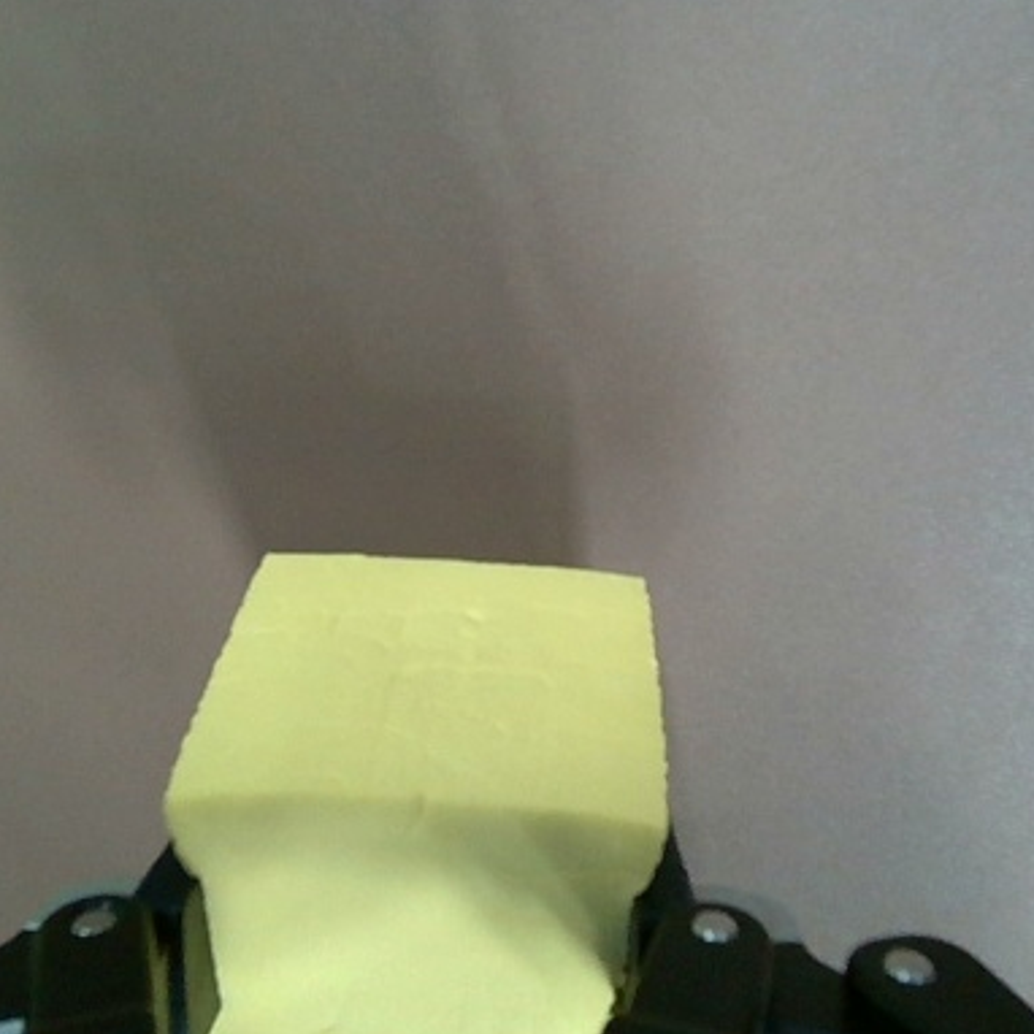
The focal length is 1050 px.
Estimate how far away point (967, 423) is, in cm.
18.9
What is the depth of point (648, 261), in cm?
19.6
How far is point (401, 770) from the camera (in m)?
0.13
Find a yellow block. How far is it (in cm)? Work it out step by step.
Location: (418, 794)
Edges: (171, 830), (664, 830)
Size in the image = 664 - 171 = 493 px
Physical size ≈ 5.8 cm
Distance = focal length · physical size / size in the image = 1050 · 5.8 / 493 = 12.4 cm
